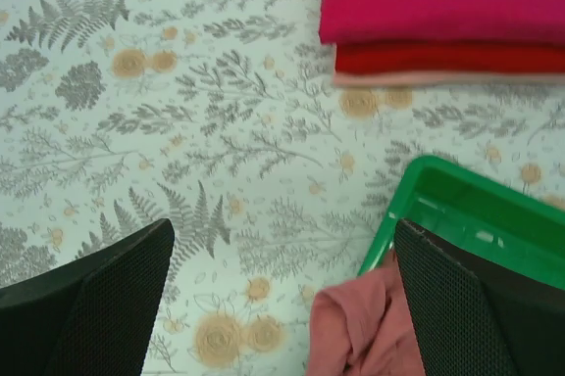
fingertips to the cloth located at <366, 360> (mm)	163
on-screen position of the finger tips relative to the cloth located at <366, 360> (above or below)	above
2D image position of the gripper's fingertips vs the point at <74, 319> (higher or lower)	higher
